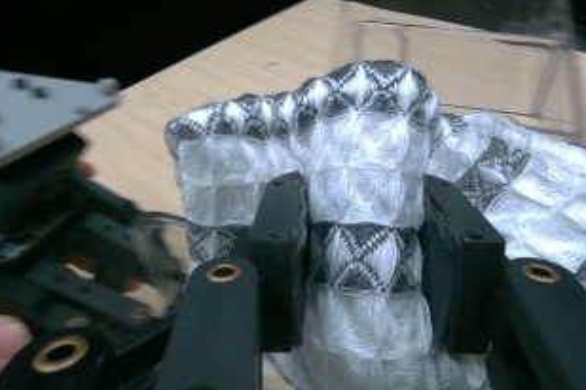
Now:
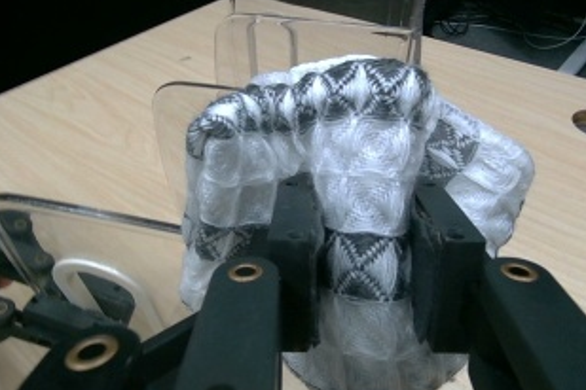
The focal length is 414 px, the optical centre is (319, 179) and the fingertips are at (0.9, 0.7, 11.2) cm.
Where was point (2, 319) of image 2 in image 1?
[142, 324]
